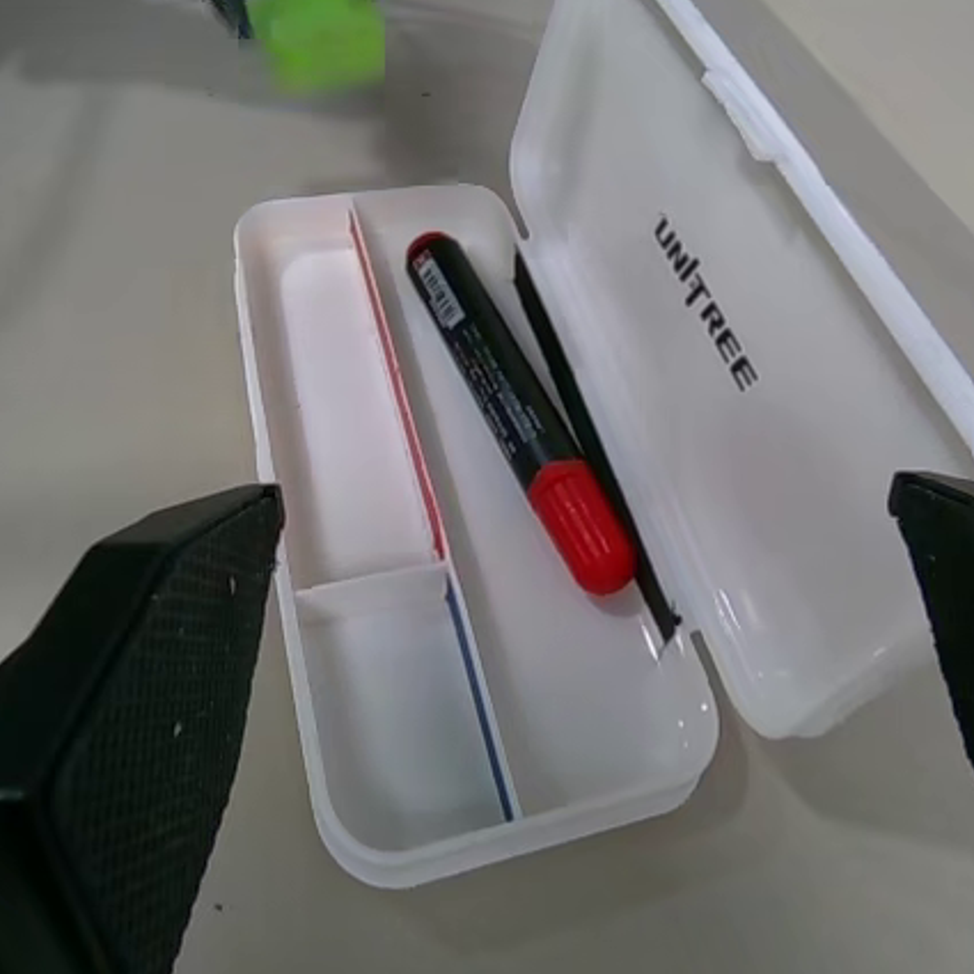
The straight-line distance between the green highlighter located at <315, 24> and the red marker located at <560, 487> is thirteen centimetres.
